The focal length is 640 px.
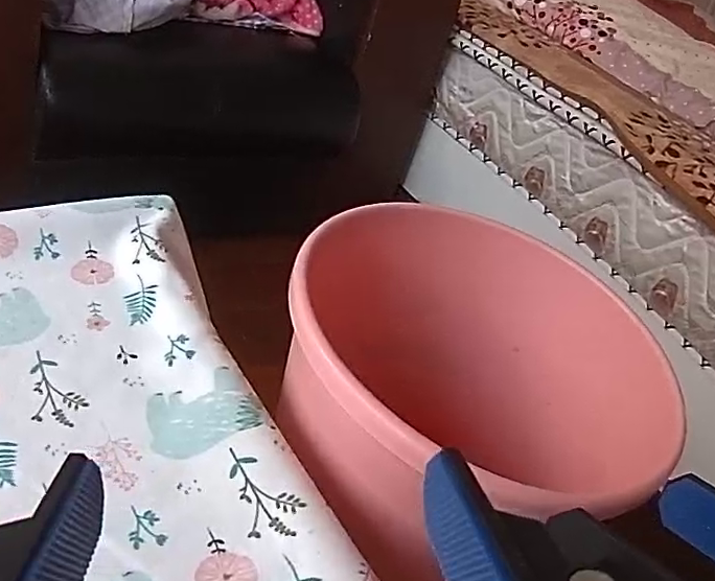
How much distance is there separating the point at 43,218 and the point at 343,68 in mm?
901

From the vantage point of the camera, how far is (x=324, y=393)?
0.896 feet

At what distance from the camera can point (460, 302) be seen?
43.8cm

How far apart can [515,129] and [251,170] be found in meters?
0.473

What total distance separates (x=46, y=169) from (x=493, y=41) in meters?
0.806

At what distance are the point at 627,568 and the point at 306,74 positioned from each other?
3.567 feet

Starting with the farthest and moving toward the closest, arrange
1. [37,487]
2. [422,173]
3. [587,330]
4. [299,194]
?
1. [422,173]
2. [299,194]
3. [587,330]
4. [37,487]

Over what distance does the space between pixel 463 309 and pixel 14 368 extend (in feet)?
0.954

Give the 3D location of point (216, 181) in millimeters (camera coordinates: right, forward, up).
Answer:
(-238, 1077, 188)

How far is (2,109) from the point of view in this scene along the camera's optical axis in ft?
2.604

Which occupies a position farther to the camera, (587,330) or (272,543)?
(587,330)

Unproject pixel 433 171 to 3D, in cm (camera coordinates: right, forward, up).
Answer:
(15.6, 128.3, 23.8)

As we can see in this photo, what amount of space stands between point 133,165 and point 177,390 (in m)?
0.786

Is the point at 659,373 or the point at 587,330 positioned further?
the point at 587,330

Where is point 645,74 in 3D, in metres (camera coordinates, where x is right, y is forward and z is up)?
(0.561, 1.100, 0.407)

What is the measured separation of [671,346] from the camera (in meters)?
0.888

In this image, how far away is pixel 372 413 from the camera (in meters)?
0.246

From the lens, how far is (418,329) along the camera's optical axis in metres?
0.448

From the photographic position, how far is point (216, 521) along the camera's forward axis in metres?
0.232

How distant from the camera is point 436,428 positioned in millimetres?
484

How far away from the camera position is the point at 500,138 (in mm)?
1126

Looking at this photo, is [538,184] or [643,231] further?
[538,184]

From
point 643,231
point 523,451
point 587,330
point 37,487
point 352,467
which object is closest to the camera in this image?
point 37,487
